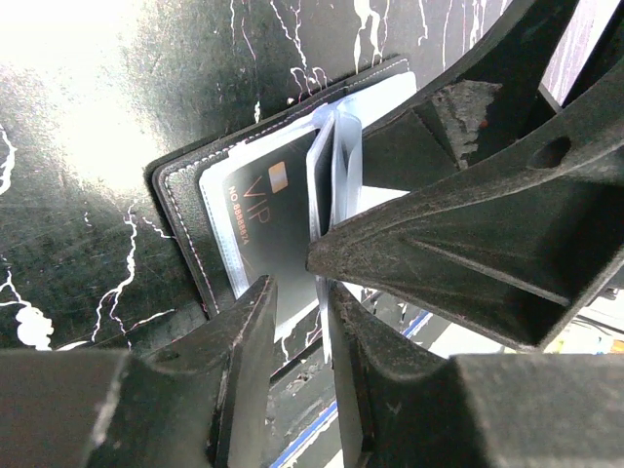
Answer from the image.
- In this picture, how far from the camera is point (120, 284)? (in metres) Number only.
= 0.127
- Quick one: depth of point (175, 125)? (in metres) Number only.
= 0.125
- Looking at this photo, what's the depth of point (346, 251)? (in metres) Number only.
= 0.127
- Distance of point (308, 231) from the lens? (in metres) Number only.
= 0.190
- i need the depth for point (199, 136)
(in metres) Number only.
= 0.132
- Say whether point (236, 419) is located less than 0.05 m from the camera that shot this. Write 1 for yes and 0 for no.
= 0
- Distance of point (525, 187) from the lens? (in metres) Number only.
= 0.093
